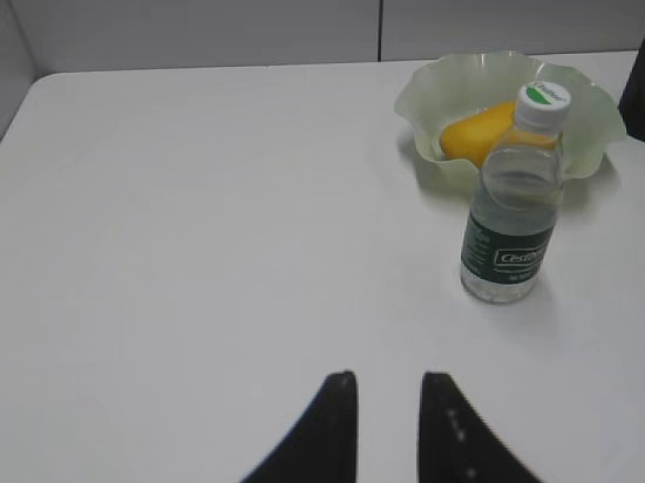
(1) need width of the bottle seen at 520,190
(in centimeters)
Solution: About 5.5 centimeters
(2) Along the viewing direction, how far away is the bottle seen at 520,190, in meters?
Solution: About 0.372 meters
